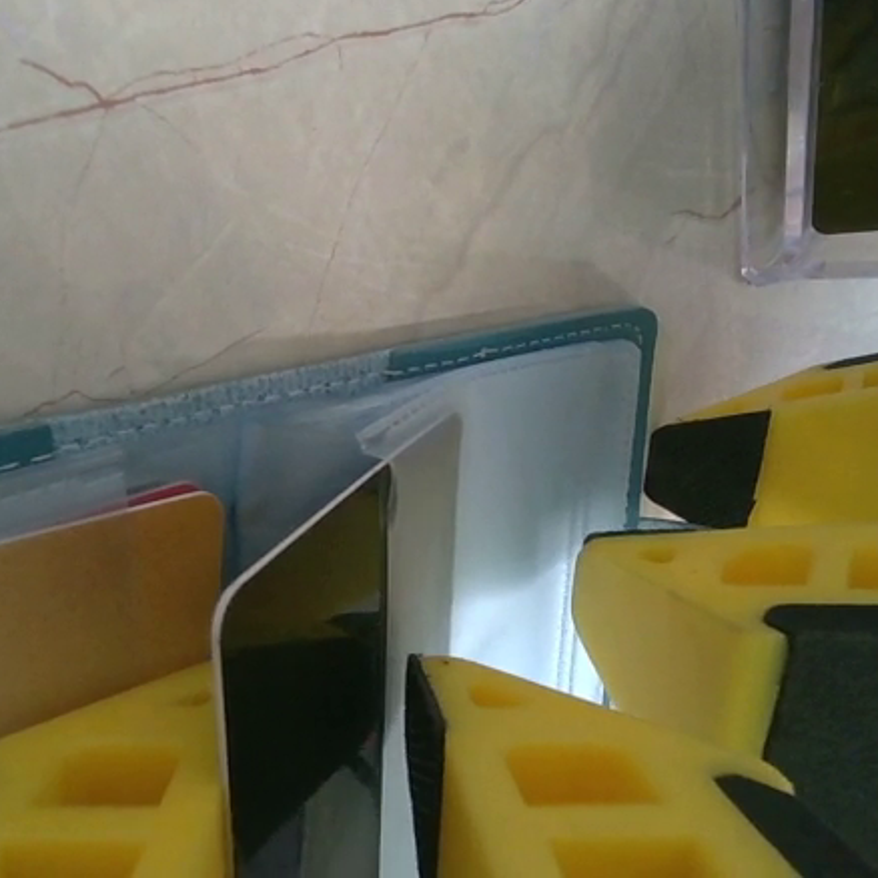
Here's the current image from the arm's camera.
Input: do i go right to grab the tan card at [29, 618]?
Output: no
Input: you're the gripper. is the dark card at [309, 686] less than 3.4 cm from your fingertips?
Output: yes
